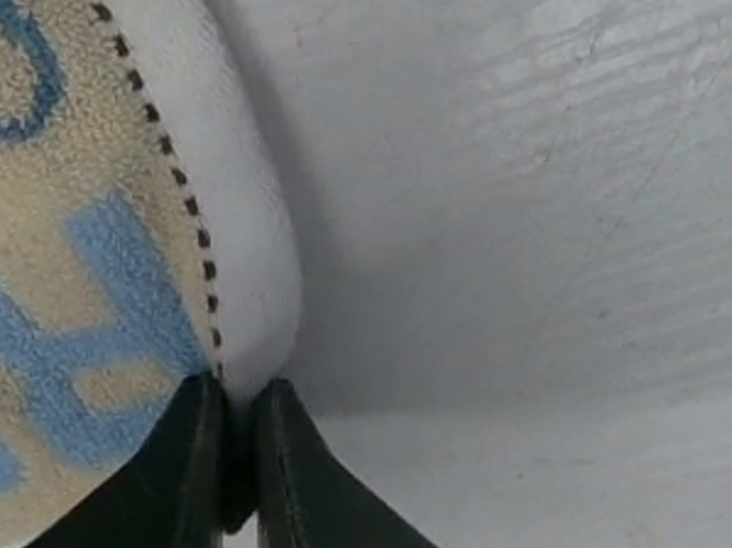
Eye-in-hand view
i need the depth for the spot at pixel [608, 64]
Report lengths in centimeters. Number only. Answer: 12.7
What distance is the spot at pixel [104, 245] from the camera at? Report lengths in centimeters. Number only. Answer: 13.3
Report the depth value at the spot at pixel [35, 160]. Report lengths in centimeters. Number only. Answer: 12.7
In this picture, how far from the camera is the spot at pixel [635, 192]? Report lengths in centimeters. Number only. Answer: 13.5
